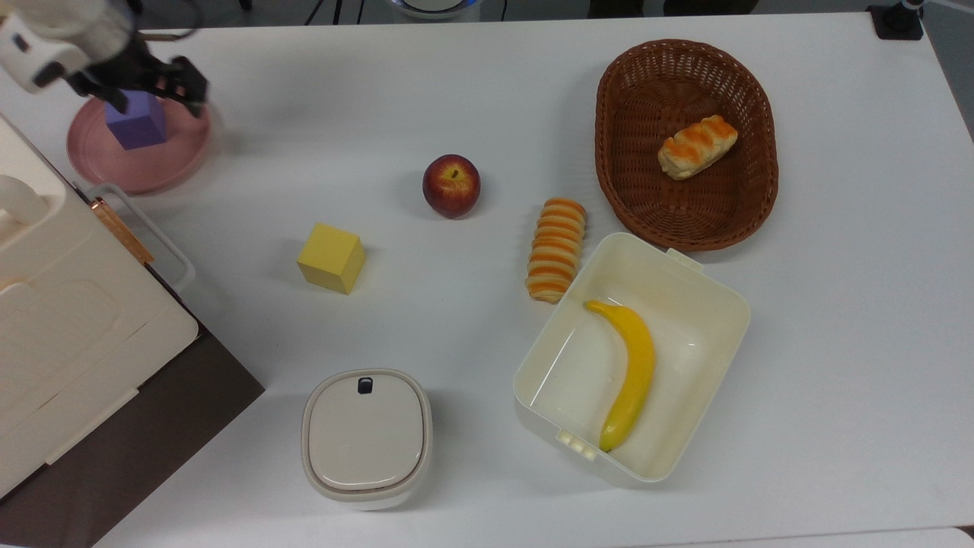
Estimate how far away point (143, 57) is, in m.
0.723
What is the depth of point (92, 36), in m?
0.641
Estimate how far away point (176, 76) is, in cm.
74.8
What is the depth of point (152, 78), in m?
0.757
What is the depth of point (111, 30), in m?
0.654
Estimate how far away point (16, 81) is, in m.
0.641
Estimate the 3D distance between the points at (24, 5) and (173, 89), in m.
0.209
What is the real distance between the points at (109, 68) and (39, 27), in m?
0.084
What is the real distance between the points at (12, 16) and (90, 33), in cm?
8.0
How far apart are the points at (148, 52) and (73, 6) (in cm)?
12.4
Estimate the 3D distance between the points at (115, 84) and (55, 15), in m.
0.119
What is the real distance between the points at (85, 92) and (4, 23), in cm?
14.9
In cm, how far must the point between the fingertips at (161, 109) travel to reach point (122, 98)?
4.5
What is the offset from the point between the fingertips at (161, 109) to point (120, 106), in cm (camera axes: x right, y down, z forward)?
-4.3, 0.0, -1.6
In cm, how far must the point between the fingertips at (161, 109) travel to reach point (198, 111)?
5.3
